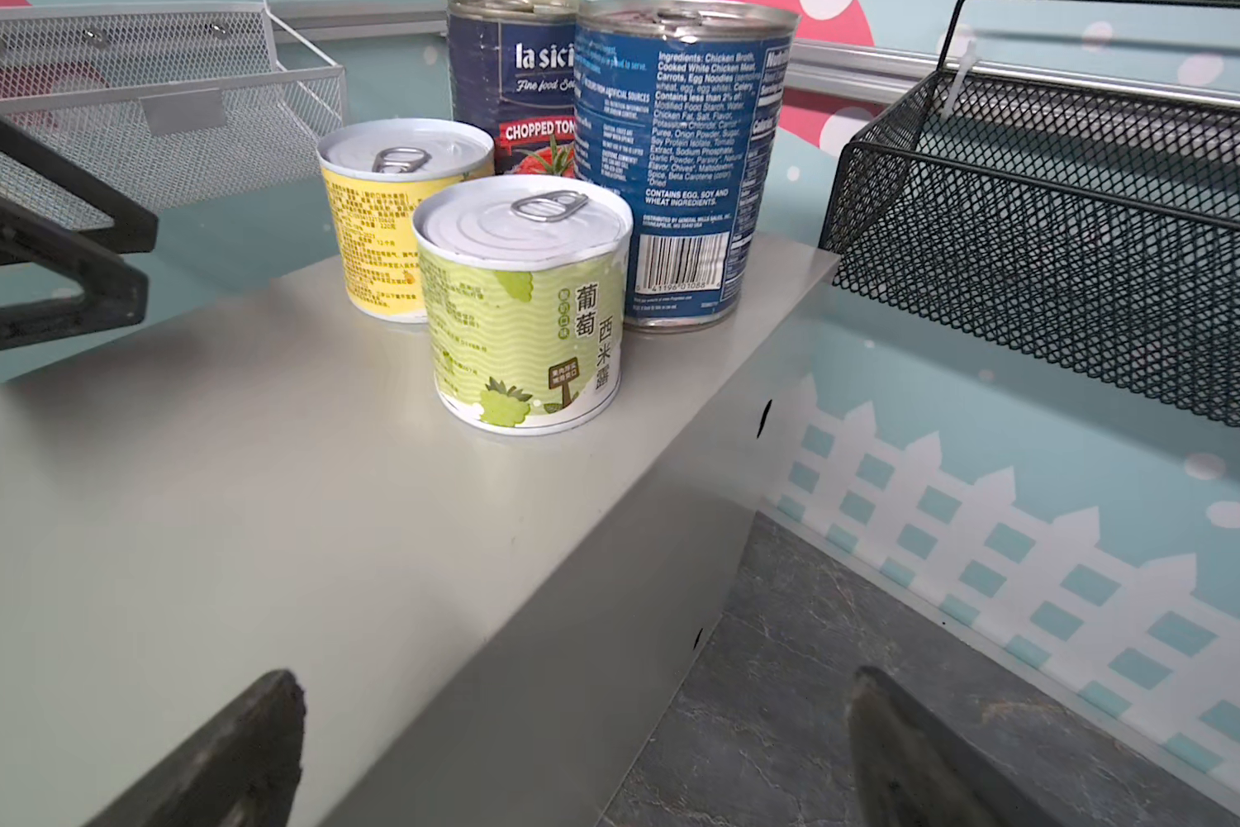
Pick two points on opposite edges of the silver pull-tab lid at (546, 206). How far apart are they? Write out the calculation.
True span ≈ 2.7 cm
Edge pixels: (516, 213), (588, 199)
Span in pixels = √((588 - 516)² + (213 - 199)²) = 73 px
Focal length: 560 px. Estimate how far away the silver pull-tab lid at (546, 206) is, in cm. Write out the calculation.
Distance = focal length · true span / span in pixels = 560 · 2.7 / 73 = 20.7 cm
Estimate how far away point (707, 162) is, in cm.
21.2
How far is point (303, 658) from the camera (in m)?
0.13
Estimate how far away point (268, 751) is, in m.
0.09
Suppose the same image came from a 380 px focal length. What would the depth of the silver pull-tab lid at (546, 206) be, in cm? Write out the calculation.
Distance = focal length · true span / span in pixels = 380 · 2.7 / 73 = 14.1 cm
